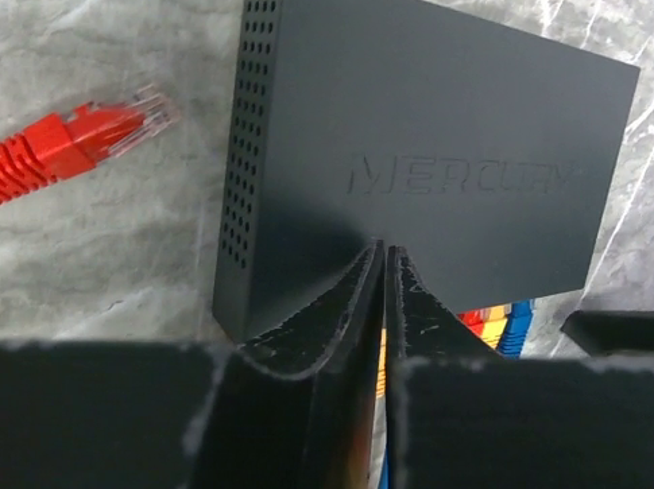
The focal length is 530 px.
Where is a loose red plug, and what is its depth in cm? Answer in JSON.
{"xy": [77, 136], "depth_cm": 11.2}
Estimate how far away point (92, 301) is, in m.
0.135
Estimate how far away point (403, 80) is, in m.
0.145
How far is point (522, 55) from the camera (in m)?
0.171
